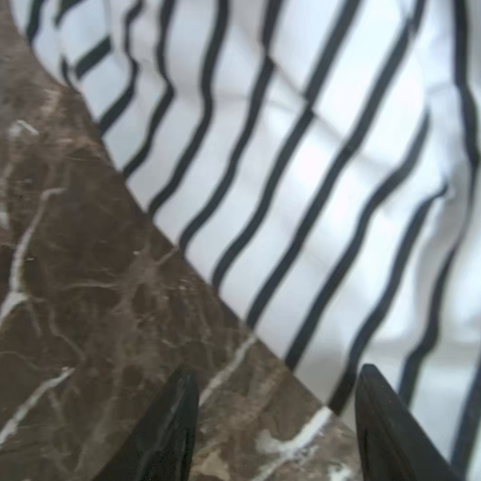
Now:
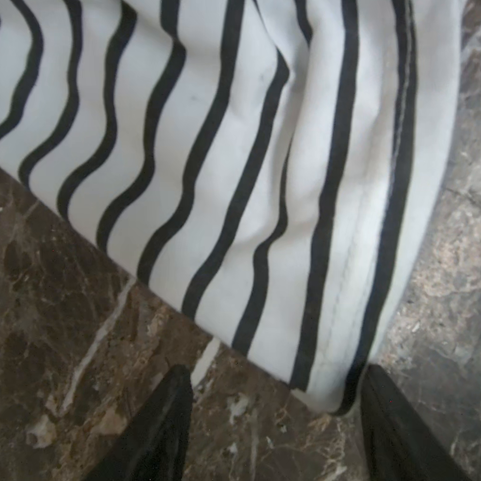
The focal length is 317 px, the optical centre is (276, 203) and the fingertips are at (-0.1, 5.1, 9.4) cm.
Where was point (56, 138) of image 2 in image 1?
[212, 208]
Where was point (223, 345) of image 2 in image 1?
[333, 416]
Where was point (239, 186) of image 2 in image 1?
[385, 287]
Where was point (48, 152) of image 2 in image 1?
[206, 221]
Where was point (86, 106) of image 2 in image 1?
[243, 184]
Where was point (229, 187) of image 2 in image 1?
[375, 287]
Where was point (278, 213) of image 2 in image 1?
[426, 322]
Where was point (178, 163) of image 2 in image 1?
[329, 256]
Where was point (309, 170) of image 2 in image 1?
[473, 296]
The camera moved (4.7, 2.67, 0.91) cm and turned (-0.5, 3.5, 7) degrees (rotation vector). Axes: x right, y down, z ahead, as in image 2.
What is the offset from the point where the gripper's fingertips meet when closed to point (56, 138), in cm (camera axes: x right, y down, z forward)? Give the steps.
Same point in image 1: (212, 208)
Lens distortion: small
Without the rotation = (212, 208) rotated by (0.5, -3.5, -7) degrees = (193, 214)
Shift in x = 193 - 56 = 137 px
Pixels from centre = 193 - 276 = -83 px
Depth = (focal length × move right - pixels from centre × move ahead) / shift = (317 × 4.7 - (-83) × 0.91) / 137 = (1489.9 - (-75.53)) / 137 = 1565.43 / 137 = 11.4 cm
Right of the camera ≈ -7.9 cm
Down from the camera ≈ -2.2 cm
Offset = (right, down, depth) - fingertips = (-7.9, -2.2, 11.4) - (-0.1, 5.1, 9.4) = (-7.8, -7.3, 2.0) cm
If I closed now, would that point be between the fingertips? no
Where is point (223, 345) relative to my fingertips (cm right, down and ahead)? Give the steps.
Same point in image 1: (333, 416)
Lens distortion: small
Without the rotation = (333, 416) rotated by (0.5, -3.5, -7) degrees = (338, 402)
Shift in x = 338 - 223 = 115 px
Pixels from centre = 338 - 276 = 62 px
Depth = (focal length × move right - pixels from centre × move ahead) / shift = (317 × 4.7 - 62 × 0.91) / 115 = (1489.9 - 56.42) / 115 = 1433.48 / 115 = 12.5 cm
Right of the camera ≈ -2.1 cm
Down from the camera ≈ 5.2 cm
Offset = (right, down, depth) - fingertips = (-2.1, 5.2, 12.5) - (-0.1, 5.1, 9.4) = (-2.0, 0.1, 3.1) cm
If I closed now, would that point be between the fingertips? no
